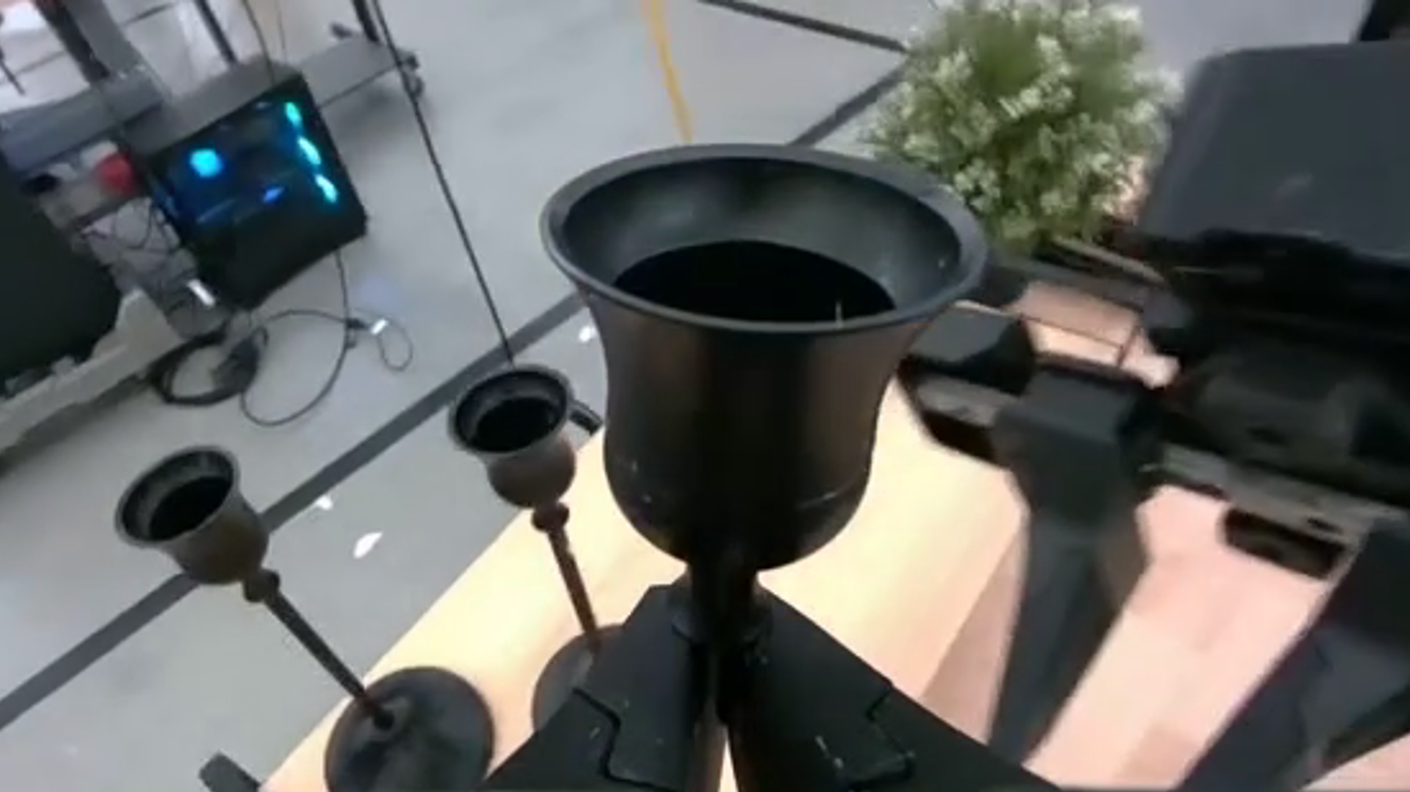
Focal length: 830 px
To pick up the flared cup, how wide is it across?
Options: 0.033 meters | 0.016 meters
0.033 meters
